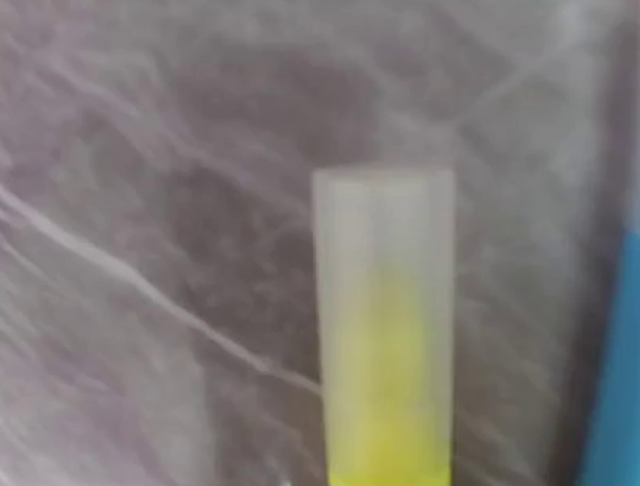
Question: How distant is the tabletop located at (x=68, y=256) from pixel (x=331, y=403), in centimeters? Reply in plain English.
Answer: distance from pixel (x=331, y=403) to the tabletop located at (x=68, y=256) is roughly 5.4 centimeters

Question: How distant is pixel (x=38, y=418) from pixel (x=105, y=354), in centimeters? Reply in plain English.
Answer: distance from pixel (x=105, y=354) to pixel (x=38, y=418) is roughly 2.2 centimeters

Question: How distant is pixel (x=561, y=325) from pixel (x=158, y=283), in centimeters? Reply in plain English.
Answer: distance from pixel (x=158, y=283) to pixel (x=561, y=325) is roughly 6.0 centimeters

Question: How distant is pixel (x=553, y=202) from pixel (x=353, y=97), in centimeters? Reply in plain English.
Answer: distance from pixel (x=353, y=97) to pixel (x=553, y=202) is roughly 3.1 centimeters

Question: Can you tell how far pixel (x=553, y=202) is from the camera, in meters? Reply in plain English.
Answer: The camera is separated from pixel (x=553, y=202) by 0.086 meters.

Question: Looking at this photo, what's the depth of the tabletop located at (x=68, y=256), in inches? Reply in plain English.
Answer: The distance between the lens and the tabletop located at (x=68, y=256) is 4.0 inches.

